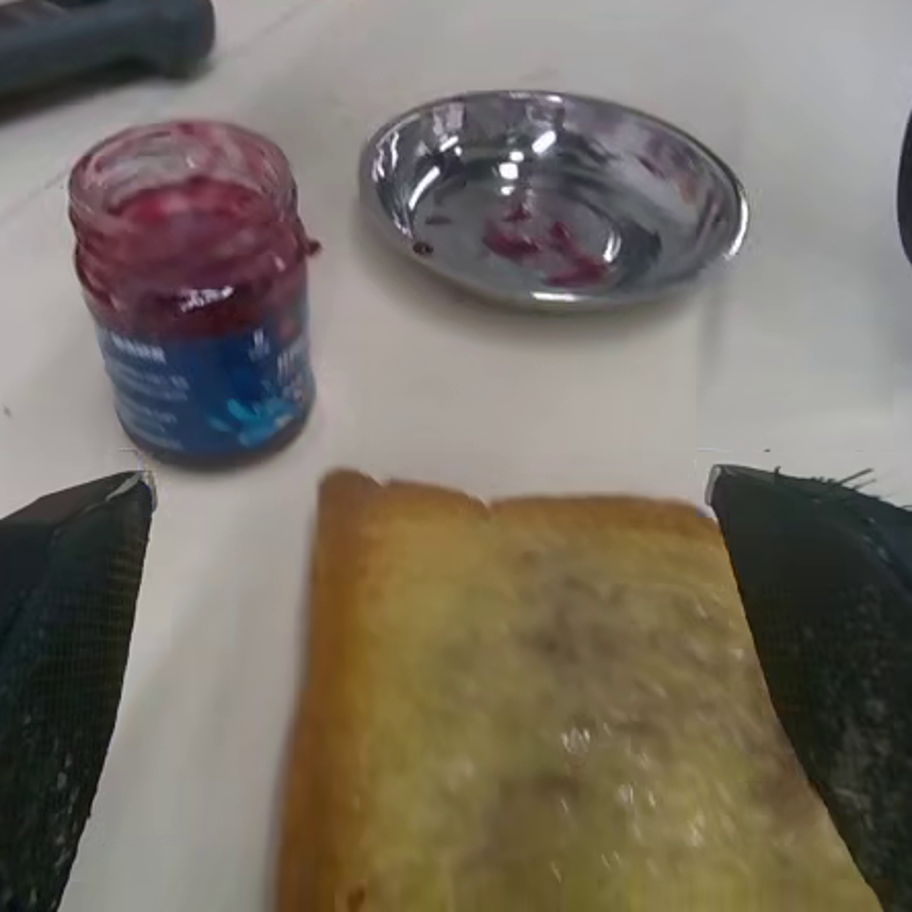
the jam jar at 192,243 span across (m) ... 0.054
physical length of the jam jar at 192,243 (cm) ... 8.8
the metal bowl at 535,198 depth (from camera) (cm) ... 32.7
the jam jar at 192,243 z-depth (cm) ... 18.3
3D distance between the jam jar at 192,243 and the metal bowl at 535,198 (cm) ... 18.5
